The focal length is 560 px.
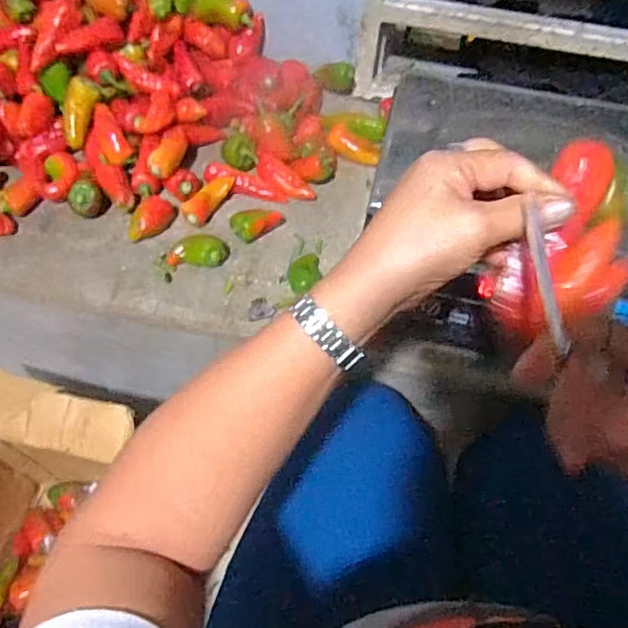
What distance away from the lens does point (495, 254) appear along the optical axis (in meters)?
0.330

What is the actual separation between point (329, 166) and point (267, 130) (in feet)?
0.295

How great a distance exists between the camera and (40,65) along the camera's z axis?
0.693m

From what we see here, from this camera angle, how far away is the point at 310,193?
0.711 metres

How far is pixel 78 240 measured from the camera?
2.223 feet

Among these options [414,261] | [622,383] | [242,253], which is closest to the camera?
[622,383]

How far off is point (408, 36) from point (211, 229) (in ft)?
1.395

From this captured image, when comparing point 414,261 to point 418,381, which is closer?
point 414,261

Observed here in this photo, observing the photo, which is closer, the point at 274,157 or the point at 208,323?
the point at 208,323

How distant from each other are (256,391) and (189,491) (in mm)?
60

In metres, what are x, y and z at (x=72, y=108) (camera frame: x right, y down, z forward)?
(-0.299, -0.255, 0.698)

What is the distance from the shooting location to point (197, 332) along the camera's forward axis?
25.05 inches

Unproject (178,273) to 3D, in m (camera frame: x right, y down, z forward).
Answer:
(-0.158, -0.047, 0.655)

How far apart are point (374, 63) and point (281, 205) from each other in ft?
0.788

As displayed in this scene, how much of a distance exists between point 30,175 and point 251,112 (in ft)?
0.953

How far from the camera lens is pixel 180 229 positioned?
0.680 meters

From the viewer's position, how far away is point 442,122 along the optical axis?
653mm

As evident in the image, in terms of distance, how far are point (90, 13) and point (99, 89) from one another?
4.46 inches

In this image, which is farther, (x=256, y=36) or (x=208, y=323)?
(x=256, y=36)

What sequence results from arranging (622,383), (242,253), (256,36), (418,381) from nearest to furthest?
(622,383), (418,381), (242,253), (256,36)

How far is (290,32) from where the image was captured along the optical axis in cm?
79.8

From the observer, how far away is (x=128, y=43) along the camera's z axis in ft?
2.469

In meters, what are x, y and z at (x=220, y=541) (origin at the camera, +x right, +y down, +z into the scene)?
(-0.050, 0.122, 0.303)
